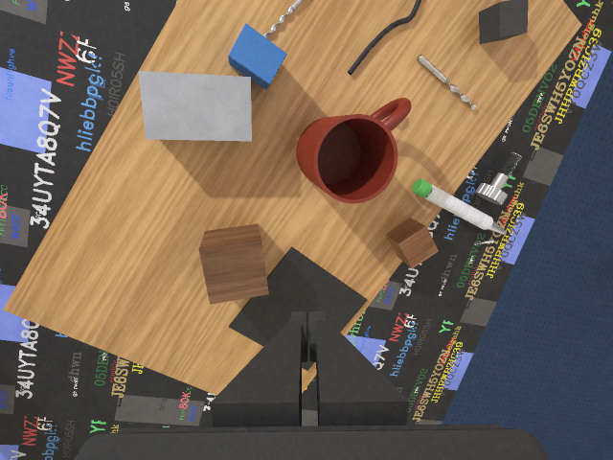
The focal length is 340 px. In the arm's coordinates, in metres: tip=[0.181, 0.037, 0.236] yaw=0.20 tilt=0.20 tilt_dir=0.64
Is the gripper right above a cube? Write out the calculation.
Cube: pixel (234, 264)
Going straight down, the gripper lands at: (270, 212)
Offset right in the image ≈ -0.037 m
Offset up in the image ≈ -0.030 m
Image right, in the arm's axes = (cos(yaw), sin(yaw)) = (cos(0.20), sin(0.20)) = (0.980, 0.199)
Image up, in the arm's axes = (-sin(yaw), cos(yaw)) = (-0.199, 0.980)
Move = offset right × image right + offset up × image up = -0.037 × (0.980, 0.199) + (-0.030) × (-0.199, 0.980) = (-0.030, -0.037) m
Goal = tip + move = (0.181, 0.037) + (-0.030, -0.037) = (0.151, 0.000) m
Length of the move = √((-0.030)² + (-0.037)²) = 0.048 m
Lined up (within 0.02 m)? 0.048 ≥ 0.02, so no
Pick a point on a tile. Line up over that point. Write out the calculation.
Tile: pixel (297, 293)
Going straight down, the gripper lands at: (270, 212)
Offset right in the image ≈ 0.024 m
Offset up in the image ≈ -0.091 m
Image right, in the arm's axes = (cos(yaw), sin(yaw)) = (cos(0.20), sin(0.20)) = (0.980, 0.199)
Image up, in the arm's axes = (-sin(yaw), cos(yaw)) = (-0.199, 0.980)
Move = offset right × image right + offset up × image up = 0.024 × (0.980, 0.199) + (-0.091) × (-0.199, 0.980) = (0.042, -0.084) m
Goal = tip + move = (0.181, 0.037) + (0.042, -0.084) = (0.223, -0.047) m
Length of the move = √(0.042² + (-0.084)²) = 0.094 m
Lined up before moving (within 0.02 m)? 0.094 ≥ 0.02, so no
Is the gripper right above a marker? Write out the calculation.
Marker: pixel (456, 206)
Going straight down, the gripper lands at: (270, 212)
Offset right in the image ≈ 0.192 m
Offset up in the image ≈ 0.000 m
Image right, in the arm's axes = (cos(yaw), sin(yaw)) = (cos(0.20), sin(0.20)) = (0.980, 0.199)
Image up, in the arm's axes = (-sin(yaw), cos(yaw)) = (-0.199, 0.980)
Move = offset right × image right + offset up × image up = 0.192 × (0.980, 0.199) + 0.000 × (-0.199, 0.980) = (0.188, 0.038) m
Goal = tip + move = (0.181, 0.037) + (0.188, 0.038) = (0.369, 0.075) m
Length of the move = √(0.188² + 0.038²) = 0.192 m
Lined up (within 0.02 m)? 0.192 ≥ 0.02, so no
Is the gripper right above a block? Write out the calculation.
Block: pixel (195, 106)
Going straight down, the gripper lands at: (270, 212)
Offset right in the image ≈ -0.057 m
Offset up in the image ≈ 0.096 m
Image right, in the arm's axes = (cos(yaw), sin(yaw)) = (cos(0.20), sin(0.20)) = (0.980, 0.199)
Image up, in the arm's axes = (-sin(yaw), cos(yaw)) = (-0.199, 0.980)
Move = offset right × image right + offset up × image up = -0.057 × (0.980, 0.199) + 0.096 × (-0.199, 0.980) = (-0.075, 0.083) m
Goal = tip + move = (0.181, 0.037) + (-0.075, 0.083) = (0.106, 0.120) m
Length of the move = √((-0.075)² + 0.083²) = 0.112 m
Lined up (within 0.02 m)? 0.112 ≥ 0.02, so no
